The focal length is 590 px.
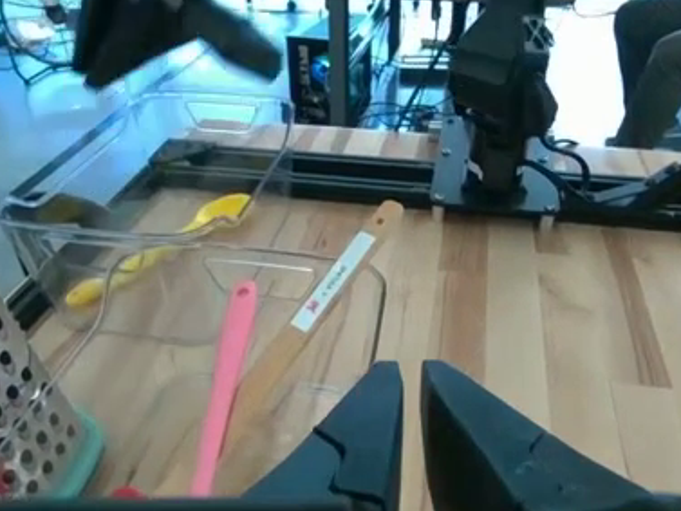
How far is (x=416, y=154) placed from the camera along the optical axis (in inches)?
27.10

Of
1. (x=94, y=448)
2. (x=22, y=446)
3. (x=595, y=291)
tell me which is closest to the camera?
(x=22, y=446)

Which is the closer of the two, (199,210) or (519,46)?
(519,46)

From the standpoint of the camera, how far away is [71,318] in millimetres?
476

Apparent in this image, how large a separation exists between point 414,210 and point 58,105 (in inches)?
117.56

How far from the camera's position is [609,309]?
0.468m

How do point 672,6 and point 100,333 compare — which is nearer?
point 100,333

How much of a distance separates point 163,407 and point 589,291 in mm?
353

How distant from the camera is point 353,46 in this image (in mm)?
2199

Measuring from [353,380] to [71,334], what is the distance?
0.226 metres

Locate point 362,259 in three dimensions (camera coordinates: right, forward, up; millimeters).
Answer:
(13, 342, -2)

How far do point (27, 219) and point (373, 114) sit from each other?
2.176 m

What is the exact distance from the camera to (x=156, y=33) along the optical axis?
340mm

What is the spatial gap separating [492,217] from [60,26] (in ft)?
11.042

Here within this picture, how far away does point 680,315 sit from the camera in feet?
1.507

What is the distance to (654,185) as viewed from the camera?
1.785ft

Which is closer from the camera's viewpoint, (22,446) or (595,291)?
(22,446)

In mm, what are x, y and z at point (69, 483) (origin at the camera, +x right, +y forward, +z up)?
(-154, 329, -130)

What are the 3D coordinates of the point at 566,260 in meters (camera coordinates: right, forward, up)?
(0.205, 0.524, -0.005)

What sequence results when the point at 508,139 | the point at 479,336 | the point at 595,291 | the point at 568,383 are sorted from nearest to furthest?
1. the point at 568,383
2. the point at 479,336
3. the point at 595,291
4. the point at 508,139

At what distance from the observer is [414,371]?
0.421m

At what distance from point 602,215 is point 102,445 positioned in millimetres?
480

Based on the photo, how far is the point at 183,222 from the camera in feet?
1.944
